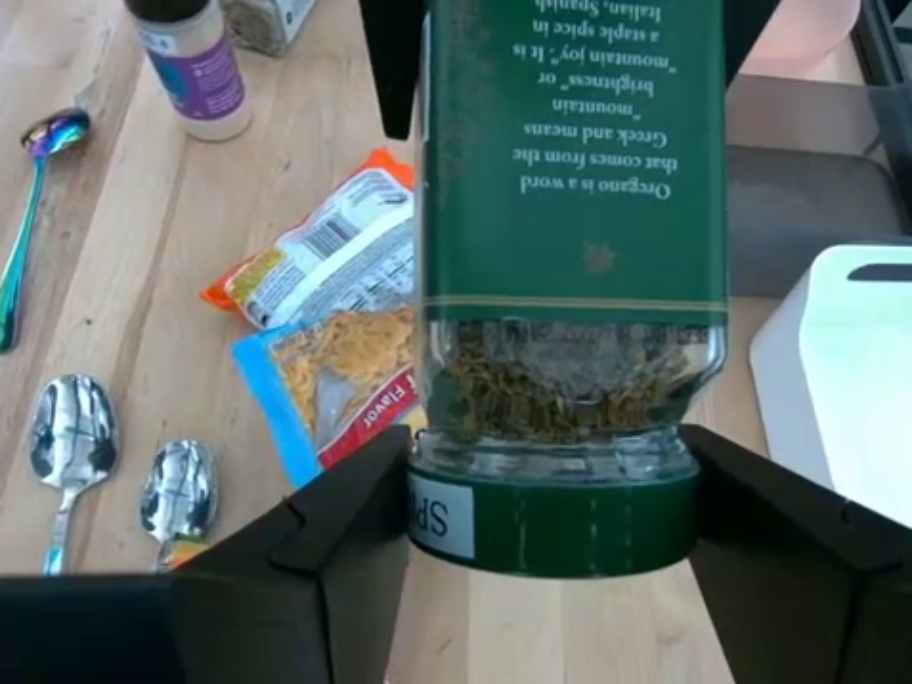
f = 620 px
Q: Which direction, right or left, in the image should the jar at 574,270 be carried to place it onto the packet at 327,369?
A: left
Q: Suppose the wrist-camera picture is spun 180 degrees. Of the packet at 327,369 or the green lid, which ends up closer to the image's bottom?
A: the packet
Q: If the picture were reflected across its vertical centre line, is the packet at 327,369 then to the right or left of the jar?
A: right
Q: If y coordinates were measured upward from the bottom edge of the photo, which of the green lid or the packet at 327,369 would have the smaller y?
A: the green lid
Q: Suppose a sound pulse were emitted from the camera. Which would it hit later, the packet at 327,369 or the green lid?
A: the packet
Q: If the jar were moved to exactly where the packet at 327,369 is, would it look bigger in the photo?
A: no
